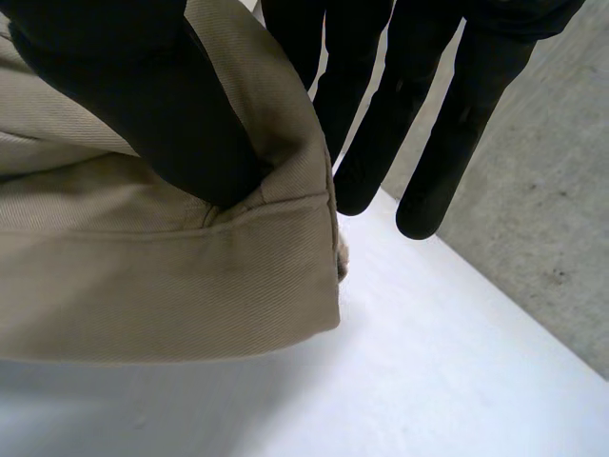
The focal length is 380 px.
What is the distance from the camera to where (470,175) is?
610mm

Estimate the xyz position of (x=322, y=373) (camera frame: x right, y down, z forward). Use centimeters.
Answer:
(1.2, 8.6, 21.6)

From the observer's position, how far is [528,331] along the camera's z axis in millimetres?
503

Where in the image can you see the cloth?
(143, 294)

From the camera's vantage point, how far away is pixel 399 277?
0.390m

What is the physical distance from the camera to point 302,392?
0.197 meters

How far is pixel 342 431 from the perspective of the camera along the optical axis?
0.628 ft

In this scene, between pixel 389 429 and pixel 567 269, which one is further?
pixel 567 269

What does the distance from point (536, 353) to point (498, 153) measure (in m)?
0.302

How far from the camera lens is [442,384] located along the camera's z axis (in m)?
0.274

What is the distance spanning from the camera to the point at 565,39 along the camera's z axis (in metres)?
0.529

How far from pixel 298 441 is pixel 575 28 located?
64.3cm

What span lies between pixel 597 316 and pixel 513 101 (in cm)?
33.7

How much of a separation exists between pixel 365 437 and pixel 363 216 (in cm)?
31.9

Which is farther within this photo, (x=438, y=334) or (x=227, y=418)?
(x=438, y=334)

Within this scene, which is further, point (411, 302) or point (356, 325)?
point (411, 302)

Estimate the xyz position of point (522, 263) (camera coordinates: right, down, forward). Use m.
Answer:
(0.344, 0.059, 0.577)

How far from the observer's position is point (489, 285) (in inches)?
22.83
